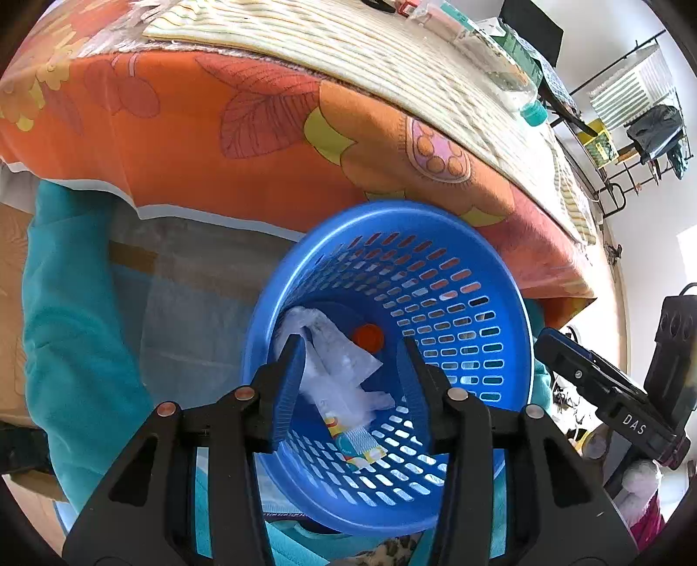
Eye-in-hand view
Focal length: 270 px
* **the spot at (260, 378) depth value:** 85 millimetres.
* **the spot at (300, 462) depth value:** 164 millimetres.
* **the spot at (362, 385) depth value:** 375 millimetres.
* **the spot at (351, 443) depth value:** 241 millimetres.
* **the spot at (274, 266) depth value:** 396 millimetres.
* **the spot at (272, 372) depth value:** 89 millimetres.
